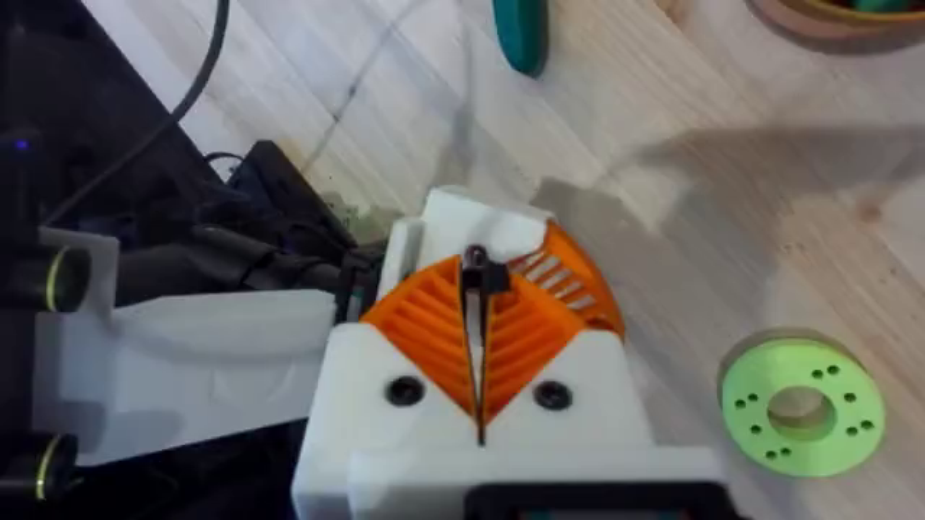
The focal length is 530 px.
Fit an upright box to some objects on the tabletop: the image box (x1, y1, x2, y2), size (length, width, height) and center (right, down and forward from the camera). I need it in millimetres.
- green plastic ring: [721, 338, 886, 477], [88, 86, 19], [215, 92, 338] mm

